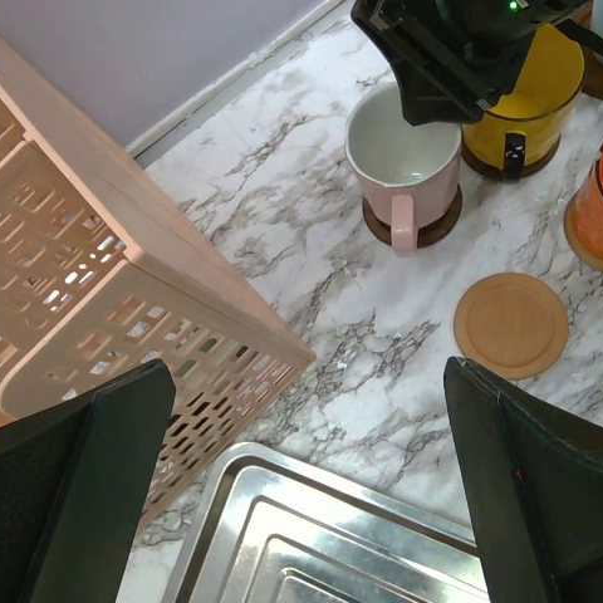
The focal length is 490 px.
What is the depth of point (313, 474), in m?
0.41
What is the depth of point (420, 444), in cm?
40.4
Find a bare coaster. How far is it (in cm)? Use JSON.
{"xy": [510, 325], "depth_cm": 40.5}
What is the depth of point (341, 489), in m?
0.40
